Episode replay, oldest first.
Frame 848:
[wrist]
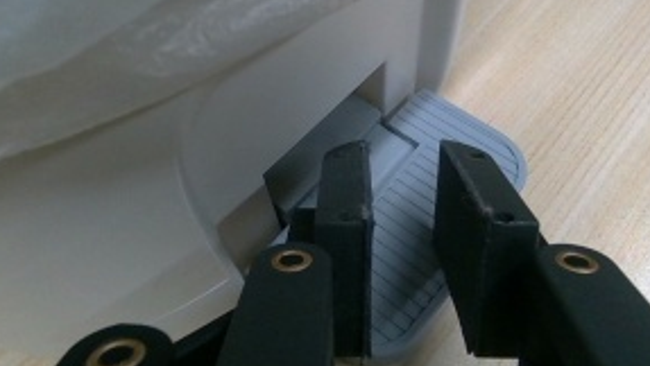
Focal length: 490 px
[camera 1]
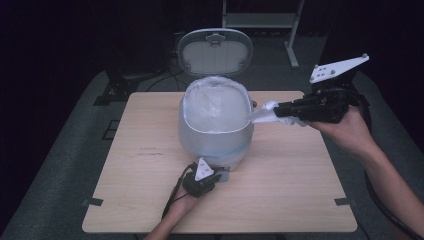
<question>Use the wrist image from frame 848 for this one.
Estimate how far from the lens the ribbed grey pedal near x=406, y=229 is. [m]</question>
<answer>0.104 m</answer>
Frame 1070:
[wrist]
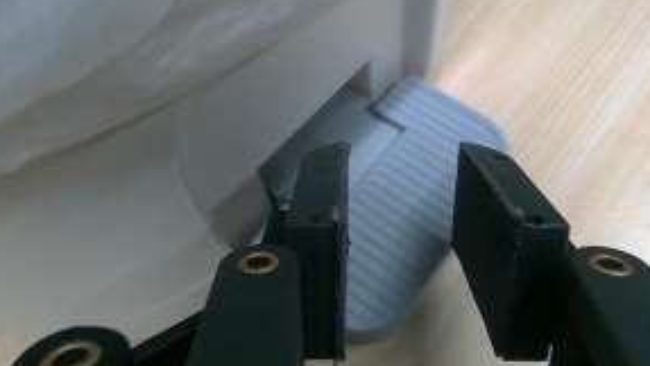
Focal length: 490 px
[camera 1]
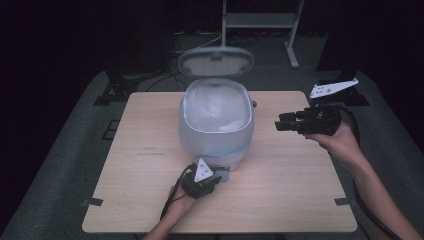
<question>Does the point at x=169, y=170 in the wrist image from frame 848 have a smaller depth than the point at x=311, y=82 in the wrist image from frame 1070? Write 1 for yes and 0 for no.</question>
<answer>1</answer>
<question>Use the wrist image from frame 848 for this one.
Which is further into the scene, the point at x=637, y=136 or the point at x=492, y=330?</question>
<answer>The point at x=637, y=136</answer>
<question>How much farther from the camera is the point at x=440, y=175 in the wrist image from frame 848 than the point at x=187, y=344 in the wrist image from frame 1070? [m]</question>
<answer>0.030 m</answer>
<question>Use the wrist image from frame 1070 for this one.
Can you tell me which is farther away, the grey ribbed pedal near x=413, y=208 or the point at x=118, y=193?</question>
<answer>The grey ribbed pedal near x=413, y=208</answer>
